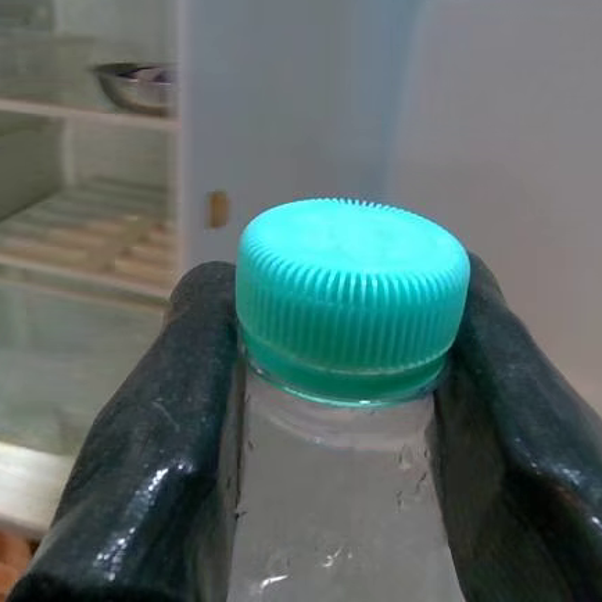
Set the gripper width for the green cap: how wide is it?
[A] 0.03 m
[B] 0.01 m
[A]
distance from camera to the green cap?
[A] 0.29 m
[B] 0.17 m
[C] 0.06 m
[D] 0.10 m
[C]
